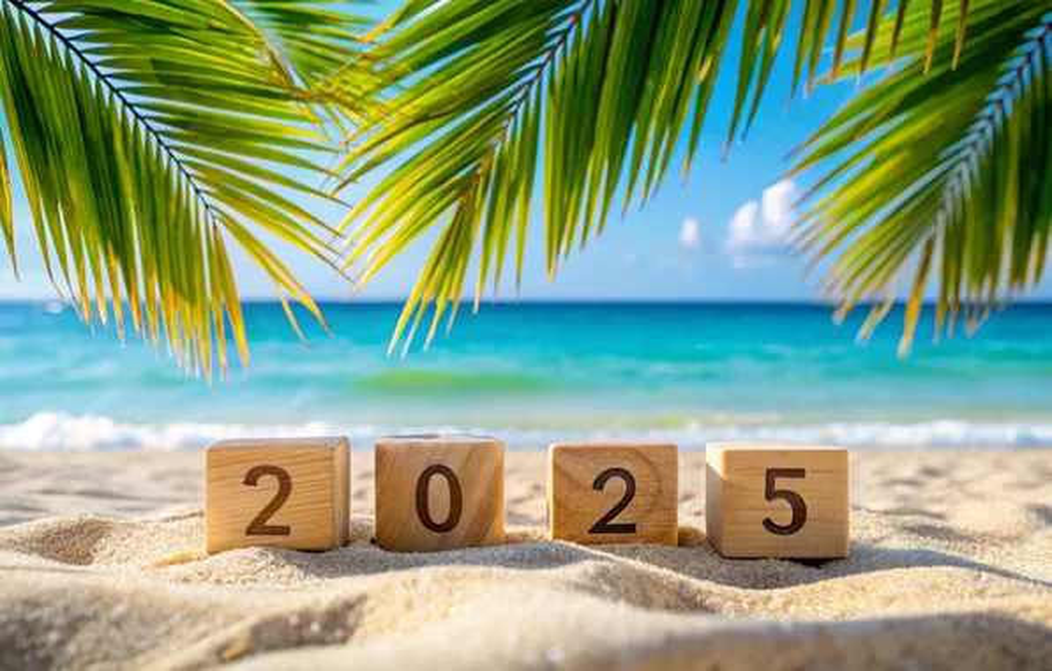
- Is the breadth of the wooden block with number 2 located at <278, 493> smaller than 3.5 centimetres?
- no
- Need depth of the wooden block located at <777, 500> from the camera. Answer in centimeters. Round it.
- Roughly 45 centimetres.
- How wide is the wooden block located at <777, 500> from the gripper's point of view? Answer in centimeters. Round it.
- Around 4 centimetres, I'd say.
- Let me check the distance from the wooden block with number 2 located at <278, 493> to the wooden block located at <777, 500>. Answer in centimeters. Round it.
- Straight line: 19 centimetres.
